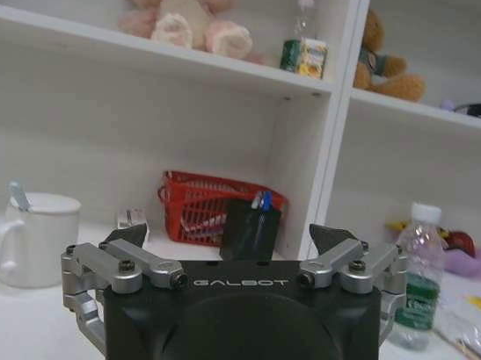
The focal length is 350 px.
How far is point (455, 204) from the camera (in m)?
0.975
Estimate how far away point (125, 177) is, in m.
0.785
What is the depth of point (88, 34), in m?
0.520
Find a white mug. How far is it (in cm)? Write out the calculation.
Position in the image: (37, 234)
Opposite edges: (25, 287), (42, 193)
Apparent size = sqrt((42 - 25)**2 + (287 - 193)**2) = 96 px
Physical size ~ 11.6 cm
Depth = focal length * physical size / apparent size = 350 * 11.6 / 96 = 42.3 cm
